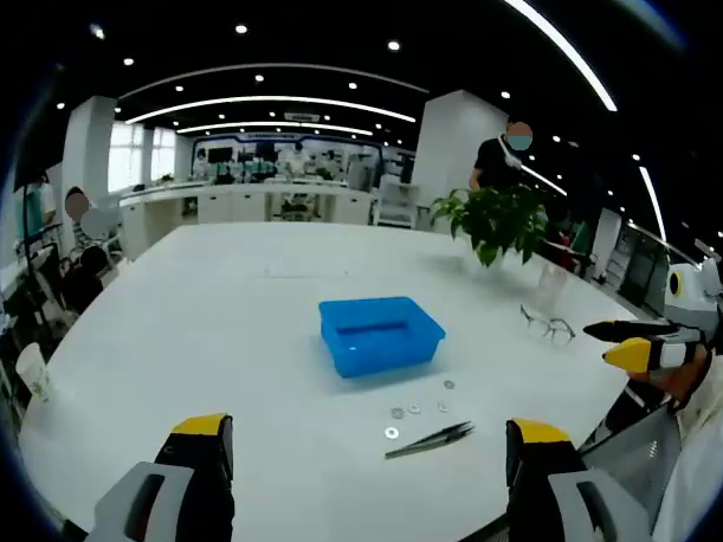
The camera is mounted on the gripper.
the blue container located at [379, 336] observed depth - 16.8 inches
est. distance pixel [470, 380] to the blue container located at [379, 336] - 6.9 inches
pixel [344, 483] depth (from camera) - 7.1 inches
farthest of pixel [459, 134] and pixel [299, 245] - Pixel [459, 134]
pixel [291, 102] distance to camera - 144.7 inches
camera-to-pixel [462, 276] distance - 30.2 inches
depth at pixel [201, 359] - 13.0 inches
